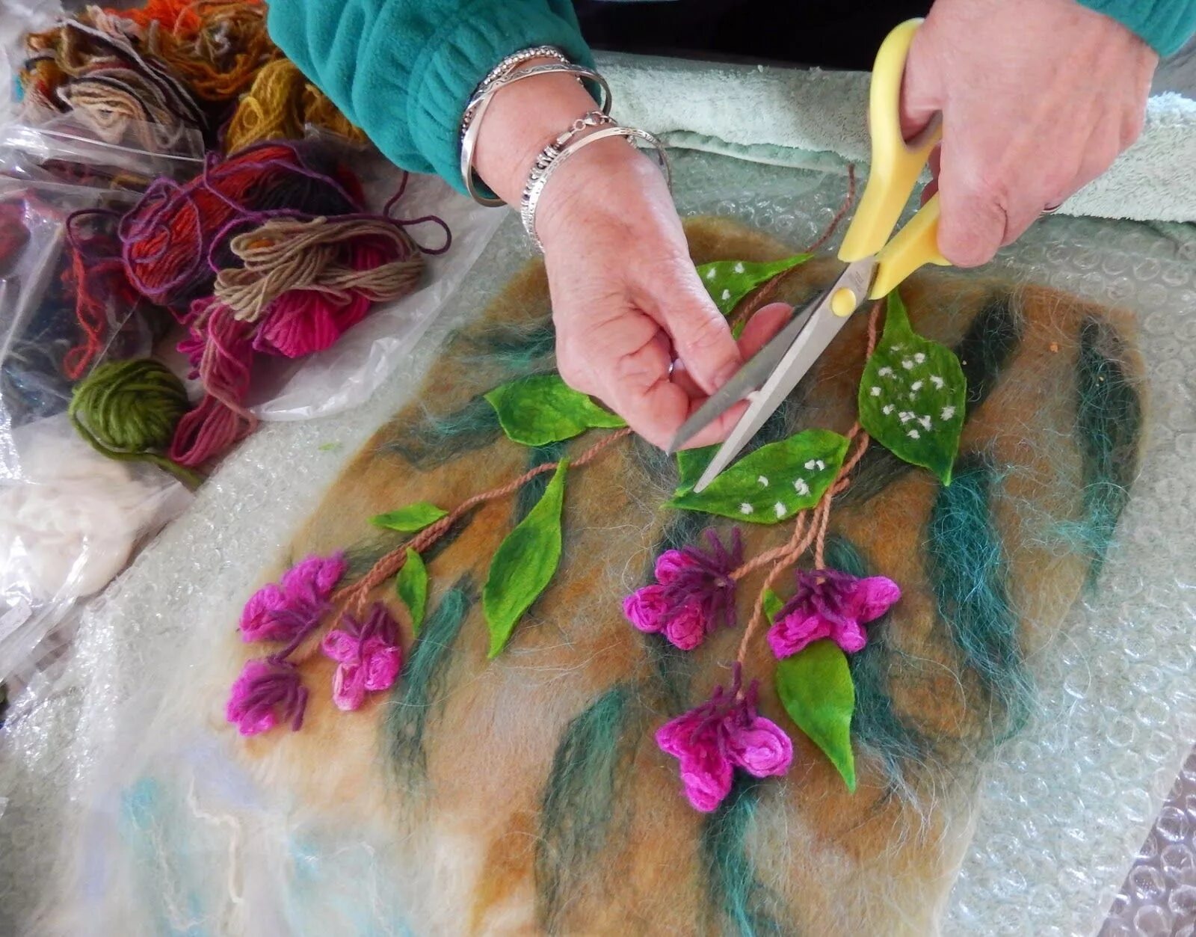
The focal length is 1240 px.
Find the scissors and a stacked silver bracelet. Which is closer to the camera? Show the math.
Scissors: pixel (859, 256), depth ≈ 42.3 cm
Stacked silver bracelet: pixel (559, 143), depth ≈ 46.6 cm
Comparison: 42.3 < 46.6
Closer to the camera: scissors
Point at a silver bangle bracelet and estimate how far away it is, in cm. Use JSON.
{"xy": [484, 105], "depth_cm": 47.4}
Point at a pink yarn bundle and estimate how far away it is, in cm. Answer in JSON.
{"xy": [285, 311], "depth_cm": 60.2}
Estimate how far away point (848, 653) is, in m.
0.44
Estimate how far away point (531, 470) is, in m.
0.52
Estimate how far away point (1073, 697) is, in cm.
41.7
